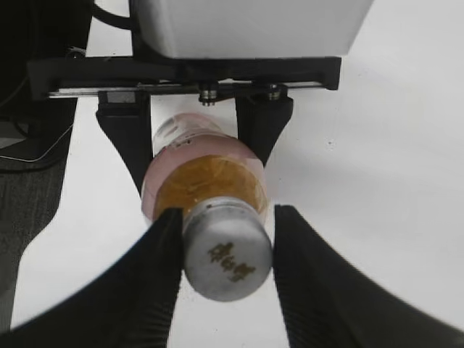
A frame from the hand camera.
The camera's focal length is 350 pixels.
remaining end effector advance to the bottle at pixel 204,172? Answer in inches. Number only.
1.1
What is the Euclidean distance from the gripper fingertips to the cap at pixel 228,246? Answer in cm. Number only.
1.4
